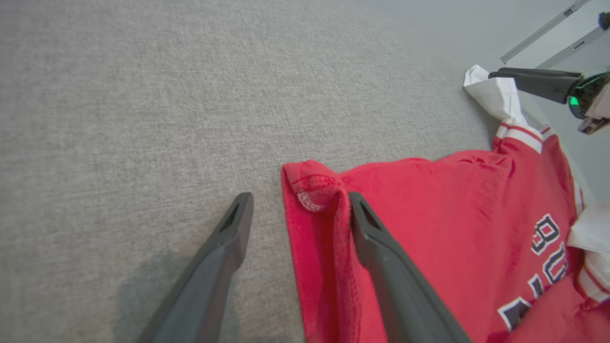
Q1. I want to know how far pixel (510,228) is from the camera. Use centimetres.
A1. 17.0 centimetres

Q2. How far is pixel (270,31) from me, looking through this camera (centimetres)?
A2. 16.7 centimetres

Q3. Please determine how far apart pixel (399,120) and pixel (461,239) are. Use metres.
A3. 0.094 metres

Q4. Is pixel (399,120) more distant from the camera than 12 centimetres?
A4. yes

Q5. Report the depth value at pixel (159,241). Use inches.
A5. 3.4 inches

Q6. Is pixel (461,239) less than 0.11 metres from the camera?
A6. no

